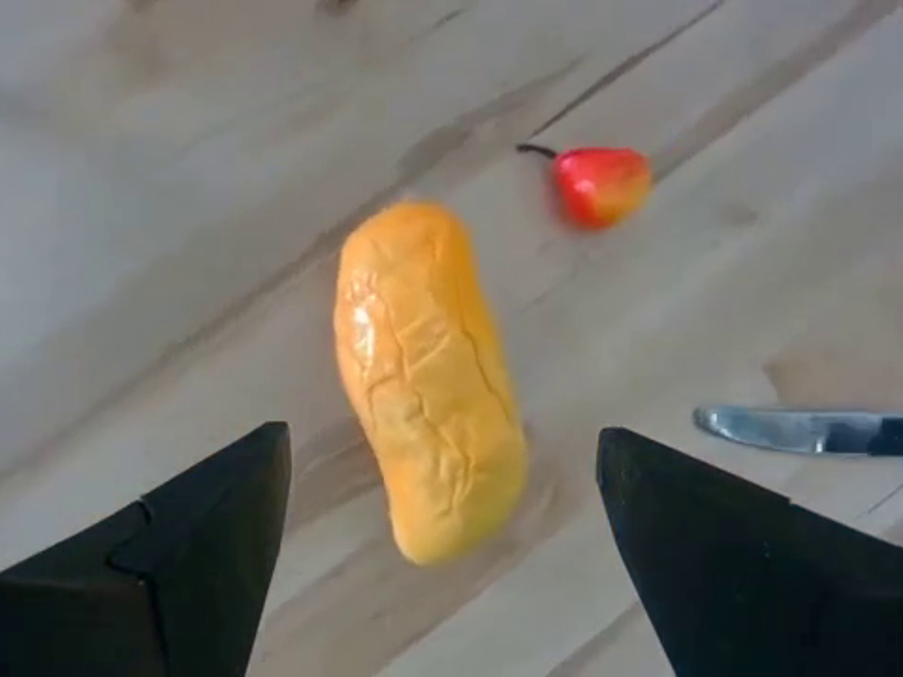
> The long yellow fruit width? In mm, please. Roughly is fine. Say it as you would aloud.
Fifty-one millimetres.
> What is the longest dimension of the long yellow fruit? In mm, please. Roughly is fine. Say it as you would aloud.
One hundred twelve millimetres.
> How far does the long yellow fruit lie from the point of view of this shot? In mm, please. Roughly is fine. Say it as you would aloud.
One hundred eighty-three millimetres.
